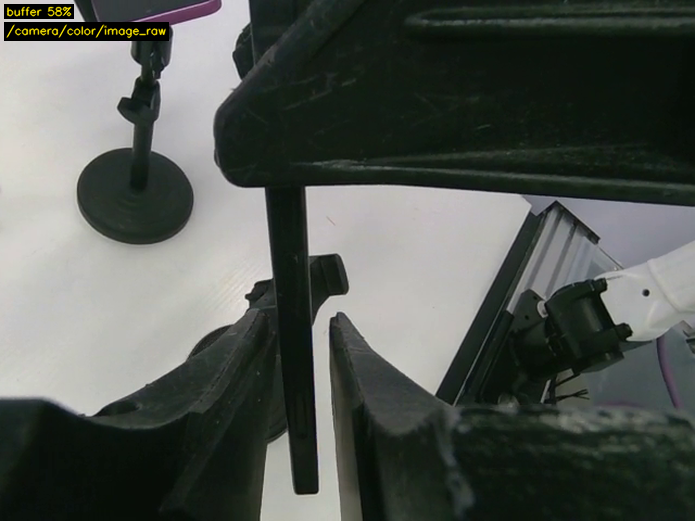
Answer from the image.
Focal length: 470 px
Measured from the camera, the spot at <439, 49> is 7.0 cm away.
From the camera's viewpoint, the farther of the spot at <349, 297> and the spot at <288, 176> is the spot at <349, 297>.
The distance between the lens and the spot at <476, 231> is 67.5 cm.
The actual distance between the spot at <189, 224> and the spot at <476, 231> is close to 39.4 cm.
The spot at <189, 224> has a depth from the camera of 48.2 cm.
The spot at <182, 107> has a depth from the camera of 55.5 cm.
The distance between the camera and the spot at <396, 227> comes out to 61.0 cm.
